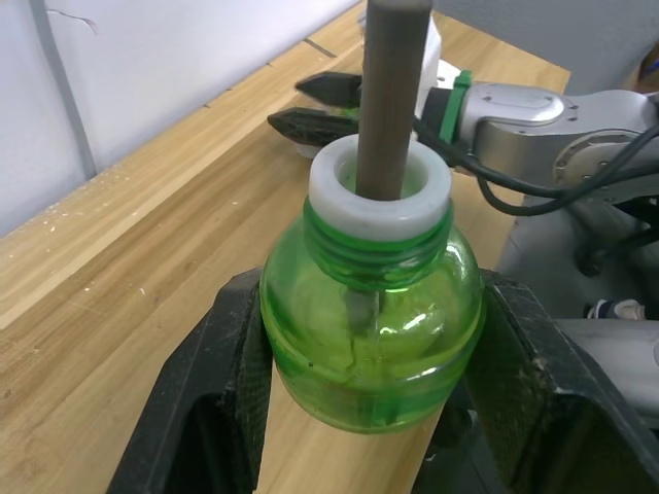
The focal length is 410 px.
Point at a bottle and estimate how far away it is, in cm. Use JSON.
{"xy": [374, 311], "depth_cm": 6.4}
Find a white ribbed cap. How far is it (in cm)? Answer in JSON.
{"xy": [365, 218], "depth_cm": 5.8}
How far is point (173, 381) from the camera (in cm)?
6.1
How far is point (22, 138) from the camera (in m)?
0.250
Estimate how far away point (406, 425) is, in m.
0.078
